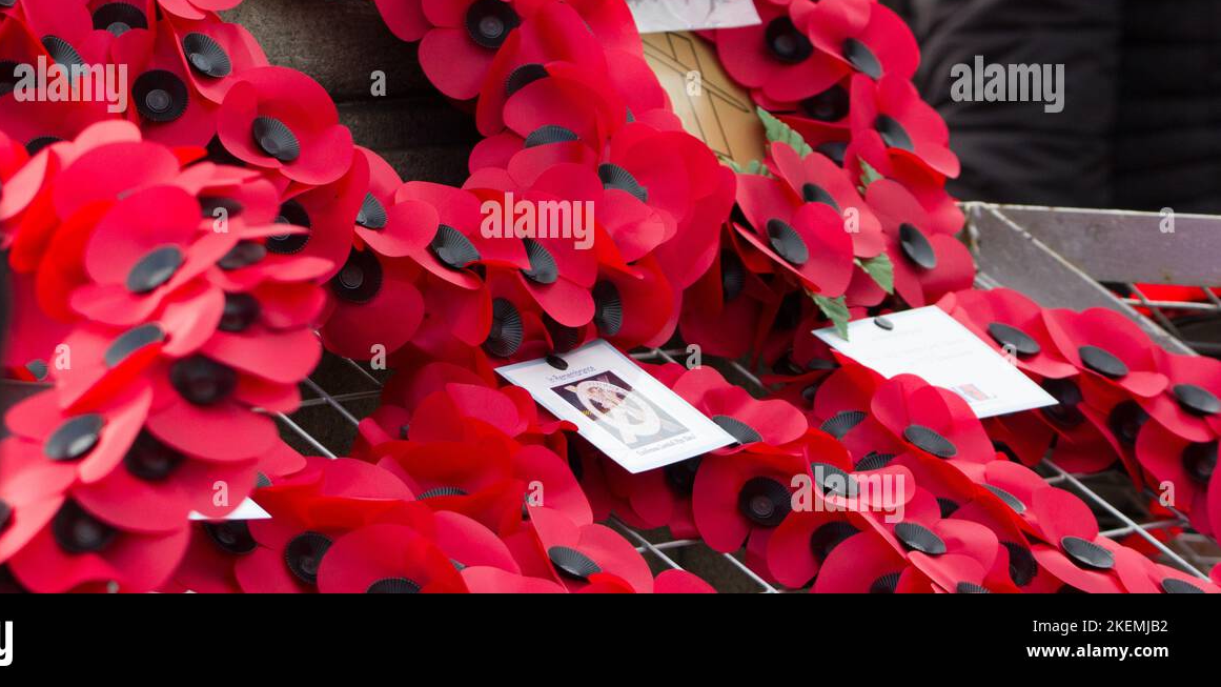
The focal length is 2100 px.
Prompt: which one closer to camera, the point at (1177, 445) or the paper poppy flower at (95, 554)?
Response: paper poppy flower at (95, 554)

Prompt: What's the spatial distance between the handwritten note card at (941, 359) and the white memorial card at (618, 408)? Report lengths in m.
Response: 0.25

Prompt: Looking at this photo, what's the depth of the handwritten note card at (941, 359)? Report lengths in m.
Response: 1.32

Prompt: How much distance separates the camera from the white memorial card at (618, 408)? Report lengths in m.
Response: 1.18

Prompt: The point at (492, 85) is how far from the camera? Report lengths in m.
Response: 1.26

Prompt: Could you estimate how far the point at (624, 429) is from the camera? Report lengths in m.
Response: 1.16

